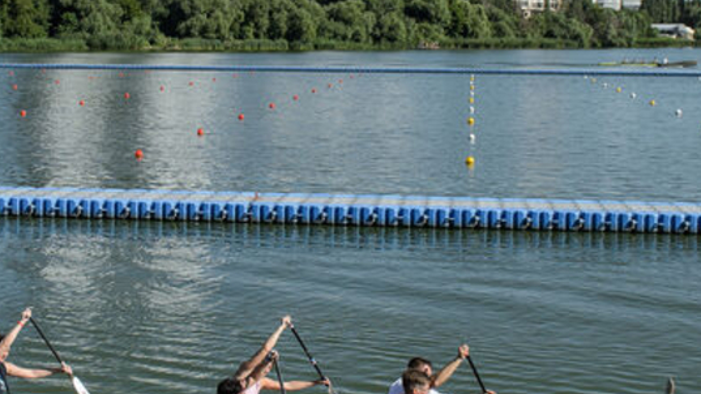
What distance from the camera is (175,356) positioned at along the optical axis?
56.4 feet

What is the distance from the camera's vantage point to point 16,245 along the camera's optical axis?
24660 mm

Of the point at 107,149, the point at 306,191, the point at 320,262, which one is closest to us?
the point at 320,262

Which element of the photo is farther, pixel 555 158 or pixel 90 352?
pixel 555 158

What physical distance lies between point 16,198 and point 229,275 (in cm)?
787

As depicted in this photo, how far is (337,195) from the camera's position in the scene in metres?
29.6

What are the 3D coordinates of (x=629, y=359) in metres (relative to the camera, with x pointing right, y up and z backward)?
(3.84, -2.25, -17.69)

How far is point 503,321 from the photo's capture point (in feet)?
64.2

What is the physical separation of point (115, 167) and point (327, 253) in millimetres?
13683

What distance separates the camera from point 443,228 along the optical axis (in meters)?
27.3

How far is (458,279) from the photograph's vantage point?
22.5m

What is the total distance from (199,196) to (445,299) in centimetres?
923

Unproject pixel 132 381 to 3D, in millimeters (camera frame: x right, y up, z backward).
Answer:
(-2873, -2443, -16040)

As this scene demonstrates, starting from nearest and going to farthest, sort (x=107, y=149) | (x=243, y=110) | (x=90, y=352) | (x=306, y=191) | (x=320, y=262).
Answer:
(x=90, y=352)
(x=320, y=262)
(x=306, y=191)
(x=107, y=149)
(x=243, y=110)

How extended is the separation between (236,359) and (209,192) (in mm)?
12748

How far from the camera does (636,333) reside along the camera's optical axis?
62.8ft

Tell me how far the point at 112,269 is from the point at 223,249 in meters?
2.81

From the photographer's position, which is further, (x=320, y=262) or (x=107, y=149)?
(x=107, y=149)

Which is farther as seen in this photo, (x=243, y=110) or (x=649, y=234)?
(x=243, y=110)

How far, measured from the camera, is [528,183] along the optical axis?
1382 inches

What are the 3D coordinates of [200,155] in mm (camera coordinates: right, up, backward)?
(-4908, 1341, -39900)

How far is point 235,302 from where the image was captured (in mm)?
20456

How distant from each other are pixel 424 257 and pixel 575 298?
392 cm
